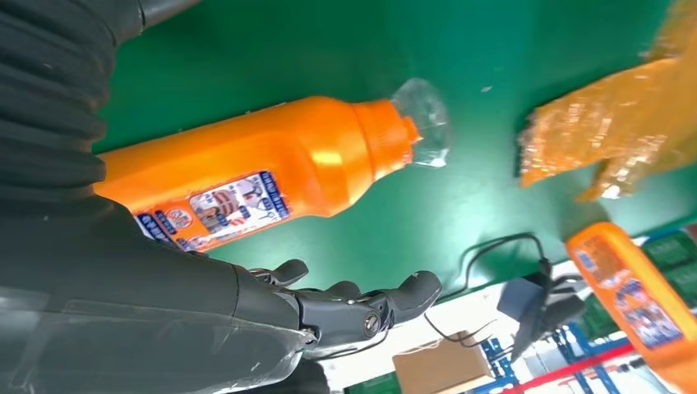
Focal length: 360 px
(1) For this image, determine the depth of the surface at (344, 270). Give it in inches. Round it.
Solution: approx. 18in
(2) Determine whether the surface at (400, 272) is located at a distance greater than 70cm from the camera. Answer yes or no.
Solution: no
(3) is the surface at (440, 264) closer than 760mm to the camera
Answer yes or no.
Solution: yes
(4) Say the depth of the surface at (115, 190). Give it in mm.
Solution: approx. 201mm
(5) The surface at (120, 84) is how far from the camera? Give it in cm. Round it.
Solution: approx. 20cm
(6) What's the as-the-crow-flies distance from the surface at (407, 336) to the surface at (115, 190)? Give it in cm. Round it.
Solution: approx. 66cm
